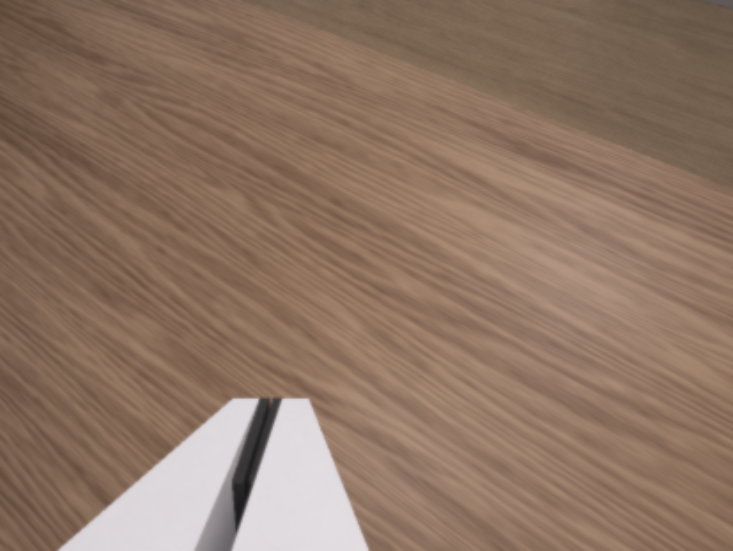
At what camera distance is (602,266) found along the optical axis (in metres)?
0.444

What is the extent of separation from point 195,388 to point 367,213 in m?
0.203

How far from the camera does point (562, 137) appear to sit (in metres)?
0.504

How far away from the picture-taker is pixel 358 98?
558 mm

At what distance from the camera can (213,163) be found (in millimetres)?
545

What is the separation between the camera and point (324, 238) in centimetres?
49.0

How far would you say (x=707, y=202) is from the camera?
457 mm

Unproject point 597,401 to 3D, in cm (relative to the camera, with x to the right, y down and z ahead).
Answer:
(15.9, 8.6, 40.0)

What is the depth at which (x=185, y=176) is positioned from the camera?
0.543 metres

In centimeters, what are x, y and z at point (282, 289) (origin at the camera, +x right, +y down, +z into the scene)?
(-7.0, 1.2, 47.2)

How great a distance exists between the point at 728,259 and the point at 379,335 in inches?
10.45

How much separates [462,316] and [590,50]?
1451 mm

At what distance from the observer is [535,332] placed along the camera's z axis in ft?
1.403

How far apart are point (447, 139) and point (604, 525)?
0.329 m

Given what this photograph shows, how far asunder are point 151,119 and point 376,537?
0.456 meters

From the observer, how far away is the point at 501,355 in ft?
1.388

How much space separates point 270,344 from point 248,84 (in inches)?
11.52

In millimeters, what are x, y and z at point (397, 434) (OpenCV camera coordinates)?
(22, 113, 407)
